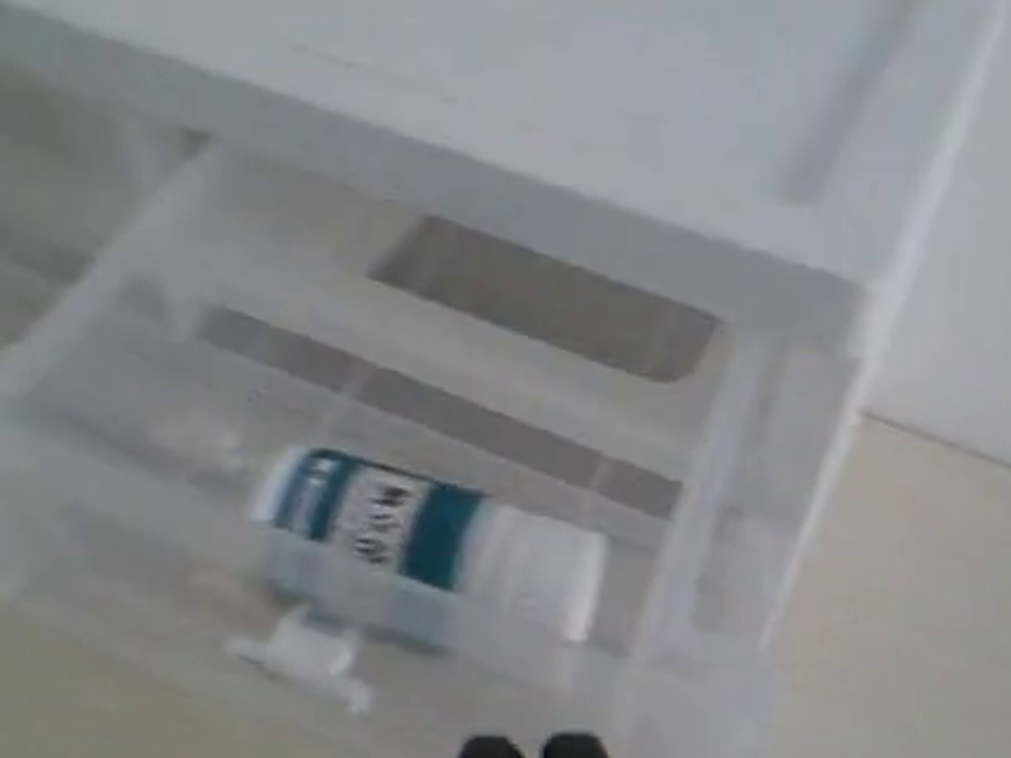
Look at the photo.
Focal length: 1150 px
A ruler laid along the bottle would read about 7.5 centimetres.
The z-distance from the camera to the bottle is 23.3 centimetres.
